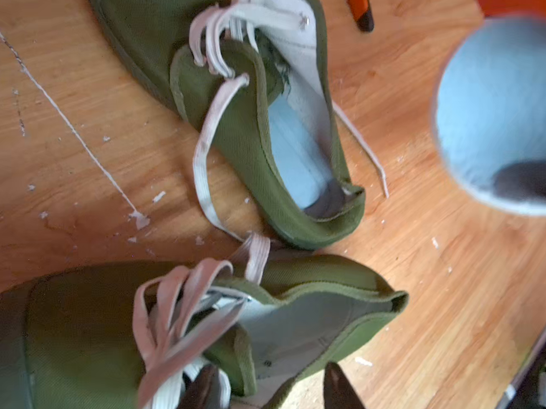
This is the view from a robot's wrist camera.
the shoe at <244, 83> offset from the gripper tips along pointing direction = 12.4 cm
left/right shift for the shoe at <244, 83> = left 1.5 cm
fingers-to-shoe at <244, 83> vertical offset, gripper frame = up 8.0 cm
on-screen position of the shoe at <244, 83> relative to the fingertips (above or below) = above
